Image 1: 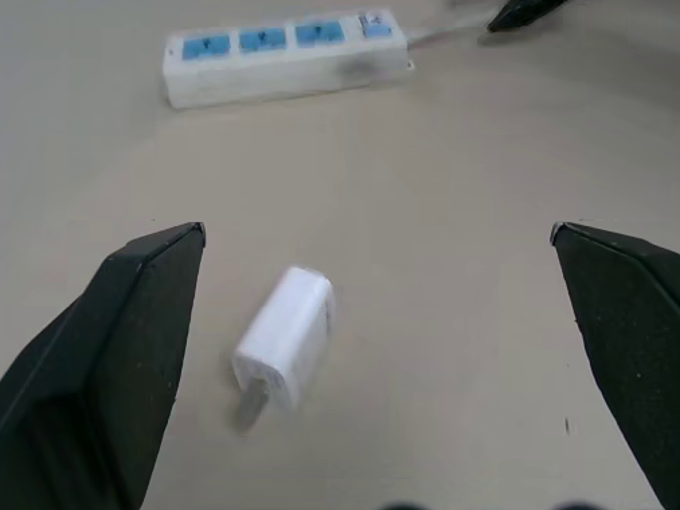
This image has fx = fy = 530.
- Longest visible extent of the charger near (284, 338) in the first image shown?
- 68 millimeters
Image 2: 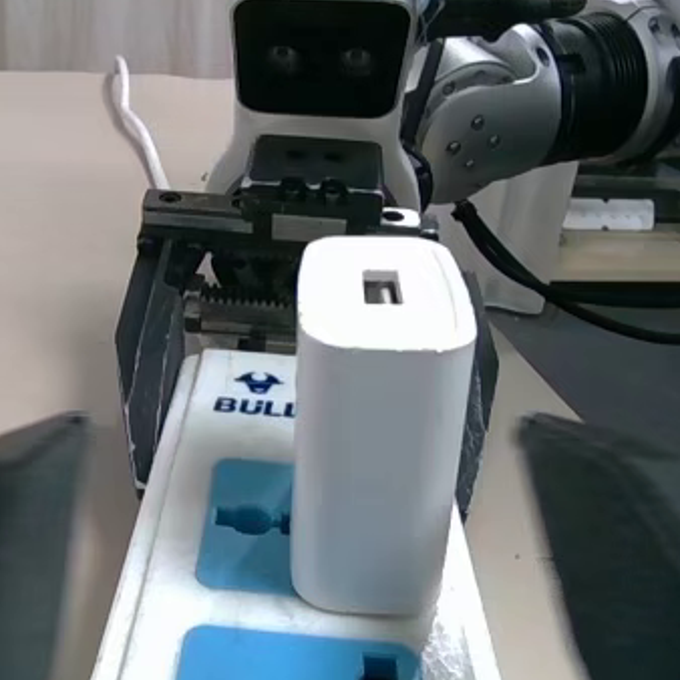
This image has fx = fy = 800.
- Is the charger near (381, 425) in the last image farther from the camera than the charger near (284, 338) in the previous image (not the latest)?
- no
